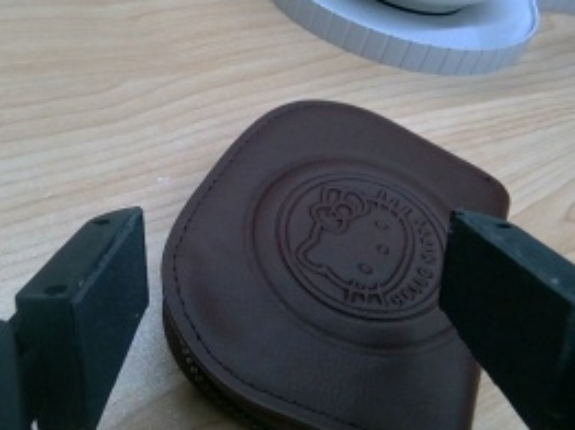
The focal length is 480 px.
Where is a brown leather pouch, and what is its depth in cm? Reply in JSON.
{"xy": [317, 343], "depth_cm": 10.8}
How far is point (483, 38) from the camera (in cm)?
25.1
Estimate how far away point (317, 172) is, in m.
0.14
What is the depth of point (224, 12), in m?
0.25
